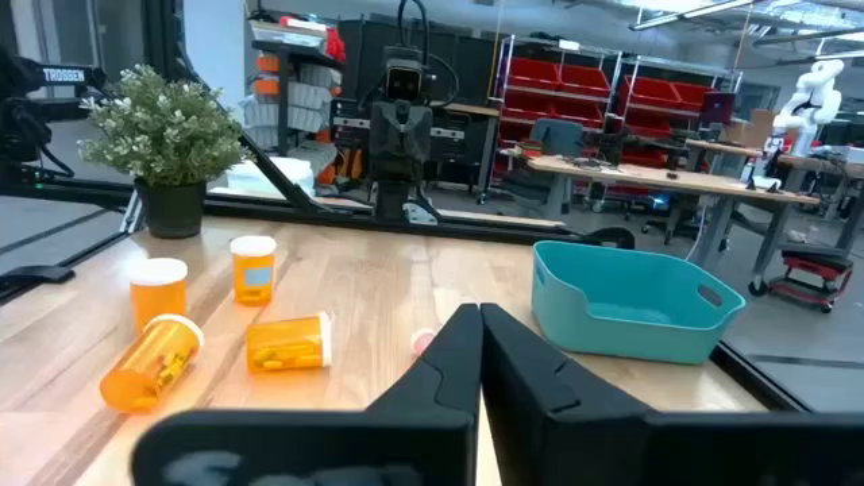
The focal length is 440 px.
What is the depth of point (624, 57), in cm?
449.2
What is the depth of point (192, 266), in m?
0.537
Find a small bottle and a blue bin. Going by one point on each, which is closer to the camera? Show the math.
Small bottle: pixel (154, 362), depth ≈ 31.1 cm
Blue bin: pixel (625, 303), depth ≈ 56.1 cm
Depths: 31.1 < 56.1
Closer: small bottle
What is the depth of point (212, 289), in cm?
48.8
